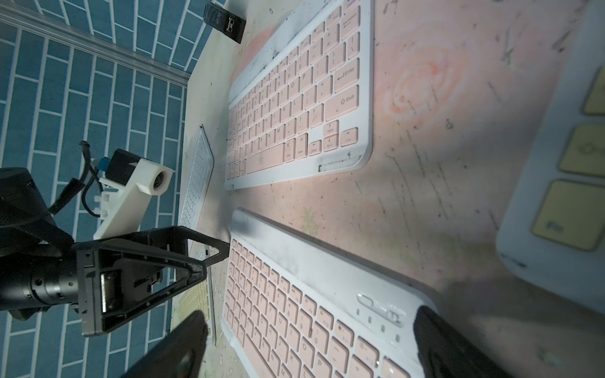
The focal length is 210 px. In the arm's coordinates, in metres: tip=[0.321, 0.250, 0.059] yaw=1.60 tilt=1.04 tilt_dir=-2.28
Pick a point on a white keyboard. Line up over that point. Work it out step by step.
White keyboard: at (301, 113)
Spot straight below the gripper: (369, 297)
Gap right in the image ~ -0.057 m
Gap up in the image ~ 0.129 m
Image right, in the arm's axes = (cos(yaw), sin(yaw)) = (cos(1.60), sin(1.60)) = (-0.029, 1.000)
Image up, in the arm's axes = (-sin(yaw), cos(yaw)) = (-1.000, -0.029)
Move = gap right * image right + gap up * image up = -0.057 * (-0.029, 1.000) + 0.129 * (-1.000, -0.029) = (-0.127, -0.061) m
Target = tip + move = (0.321, 0.250) + (-0.127, -0.061) = (0.194, 0.189) m
Distance to move = sqrt((-0.127)**2 + (-0.061)**2) = 0.141 m
Lined up already (within 0.02 m)? 0.141 >= 0.02, so no
